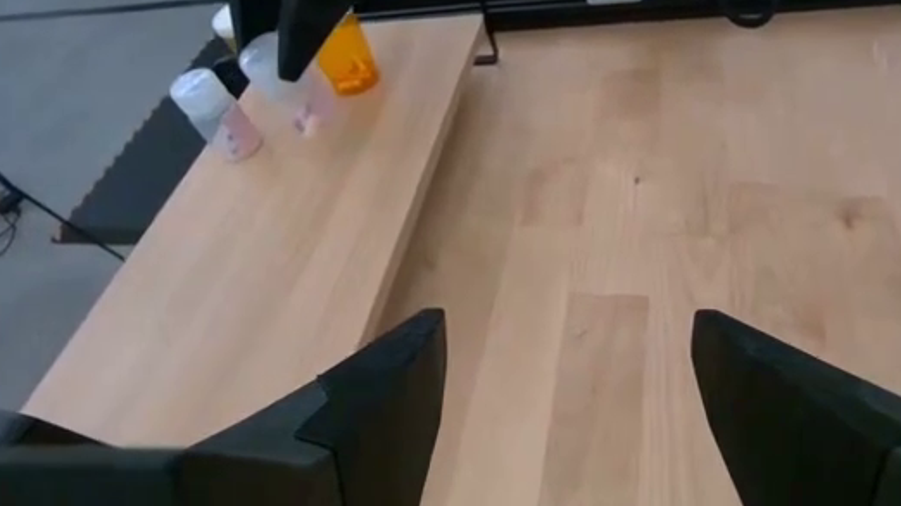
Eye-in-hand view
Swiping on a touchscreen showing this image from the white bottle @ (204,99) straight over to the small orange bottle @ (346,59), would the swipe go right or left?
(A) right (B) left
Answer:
A
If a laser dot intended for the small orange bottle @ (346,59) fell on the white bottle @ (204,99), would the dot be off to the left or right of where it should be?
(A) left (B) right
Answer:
A
